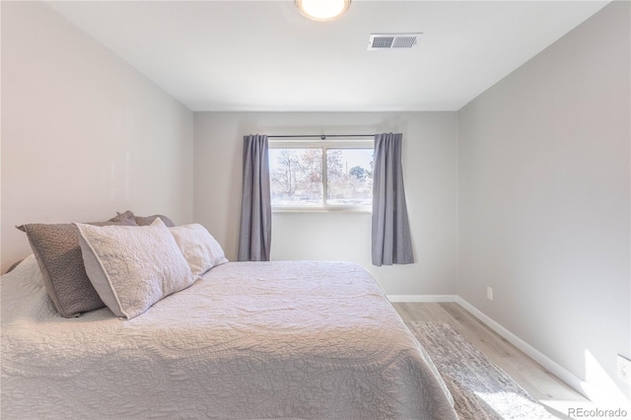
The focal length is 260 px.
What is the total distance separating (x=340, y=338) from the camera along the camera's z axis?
93cm

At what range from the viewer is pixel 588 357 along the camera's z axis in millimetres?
1603

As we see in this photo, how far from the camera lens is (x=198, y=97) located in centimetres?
274

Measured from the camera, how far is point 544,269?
6.33 feet

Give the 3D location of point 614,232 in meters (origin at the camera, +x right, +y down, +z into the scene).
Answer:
(1.67, 0.12, 1.46)

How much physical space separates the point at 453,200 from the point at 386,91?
1547mm

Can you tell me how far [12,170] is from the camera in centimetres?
128

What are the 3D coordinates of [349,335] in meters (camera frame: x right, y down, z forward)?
(0.12, 0.46, 0.95)

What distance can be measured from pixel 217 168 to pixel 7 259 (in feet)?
6.75

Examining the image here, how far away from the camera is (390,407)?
84cm

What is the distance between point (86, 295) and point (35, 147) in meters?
0.91

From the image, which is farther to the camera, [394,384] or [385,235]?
[385,235]

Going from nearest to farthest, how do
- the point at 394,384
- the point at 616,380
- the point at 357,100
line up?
the point at 394,384 < the point at 616,380 < the point at 357,100

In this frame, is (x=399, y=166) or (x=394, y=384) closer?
(x=394, y=384)

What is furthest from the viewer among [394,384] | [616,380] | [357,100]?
[357,100]

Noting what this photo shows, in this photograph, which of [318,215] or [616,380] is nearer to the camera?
[616,380]

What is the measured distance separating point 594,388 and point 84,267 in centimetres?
283

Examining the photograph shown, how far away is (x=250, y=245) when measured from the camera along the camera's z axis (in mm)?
3051

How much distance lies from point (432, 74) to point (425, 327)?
2.31 meters

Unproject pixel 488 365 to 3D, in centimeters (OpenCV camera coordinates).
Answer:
(126, 113, 190)

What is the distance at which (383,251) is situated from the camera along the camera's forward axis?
3.07 m

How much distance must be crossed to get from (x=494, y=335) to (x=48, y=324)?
3.07 m

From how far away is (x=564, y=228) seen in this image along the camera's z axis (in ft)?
5.79
